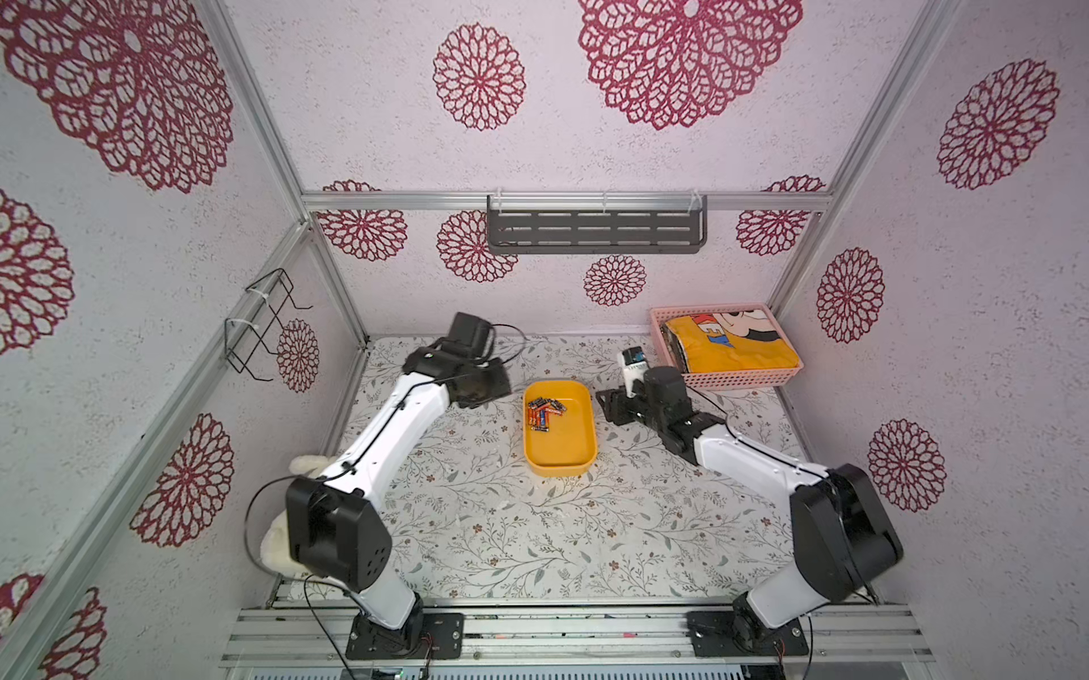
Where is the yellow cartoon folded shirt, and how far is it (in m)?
(726, 341), 1.122 m
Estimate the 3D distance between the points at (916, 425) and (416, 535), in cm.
98.1
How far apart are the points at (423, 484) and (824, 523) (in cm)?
76.3
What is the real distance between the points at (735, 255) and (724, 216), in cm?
12.9
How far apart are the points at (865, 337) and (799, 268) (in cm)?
26.7
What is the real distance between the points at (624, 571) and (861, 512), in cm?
45.8
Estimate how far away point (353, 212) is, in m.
0.983
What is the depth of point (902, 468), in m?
0.800
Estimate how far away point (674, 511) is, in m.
0.910
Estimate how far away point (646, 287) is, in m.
1.175
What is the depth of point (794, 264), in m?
1.081
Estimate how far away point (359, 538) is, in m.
0.431
